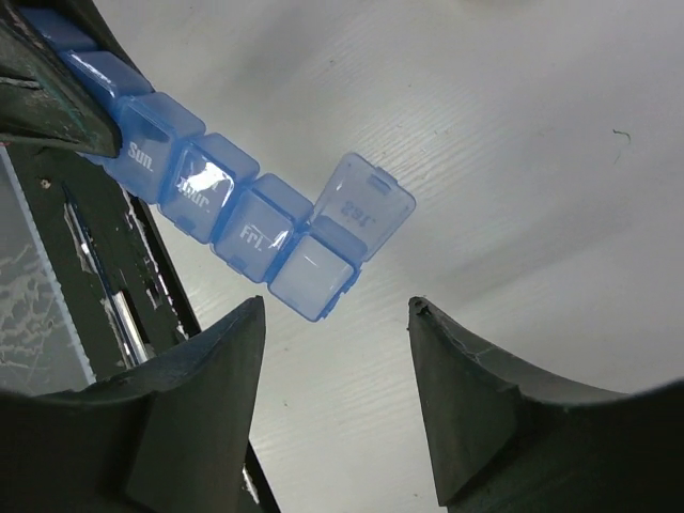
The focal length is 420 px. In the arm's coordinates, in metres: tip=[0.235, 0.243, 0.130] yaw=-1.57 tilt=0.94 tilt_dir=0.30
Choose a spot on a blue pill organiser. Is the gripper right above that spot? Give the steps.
Blue pill organiser: at (297, 246)
Where the gripper would land: (410, 282)
Error right in the image ≈ -0.018 m
Error up in the image ≈ 0.021 m
Image right, in the arm's axes = (cos(yaw), sin(yaw)) = (cos(-1.57), sin(-1.57)) = (0.001, -1.000)
Image up, in the arm's axes = (-sin(yaw), cos(yaw)) = (1.000, 0.001)
Move = error right × image right + error up × image up = -0.018 × (0.001, -1.000) + 0.021 × (1.000, 0.001) = (0.021, 0.018) m
Target = tip + move = (0.235, 0.243) + (0.021, 0.018) = (0.256, 0.261) m
Length of the move = √(0.021² + 0.018²) = 0.028 m
Lined up (within 0.02 m)? 0.028 ≥ 0.02, so no
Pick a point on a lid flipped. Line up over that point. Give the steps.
Lid flipped: at (361, 207)
Where the gripper would land: (410, 282)
Error right in the image ≈ 0.005 m, after correcting for the viewing angle (in raw pixels, the point is left of the landing spot)
Error up in the image ≈ 0.036 m
Image right, in the arm's axes = (cos(yaw), sin(yaw)) = (cos(-1.57), sin(-1.57)) = (0.001, -1.000)
Image up, in the arm's axes = (-sin(yaw), cos(yaw)) = (1.000, 0.001)
Move = error right × image right + error up × image up = 0.005 × (0.001, -1.000) + 0.036 × (1.000, 0.001) = (0.036, -0.005) m
Target = tip + move = (0.235, 0.243) + (0.036, -0.005) = (0.271, 0.238) m
Length of the move = √(0.036² + (-0.005)²) = 0.036 m
Lined up before the move (within 0.02 m)? 0.036 ≥ 0.02, so no
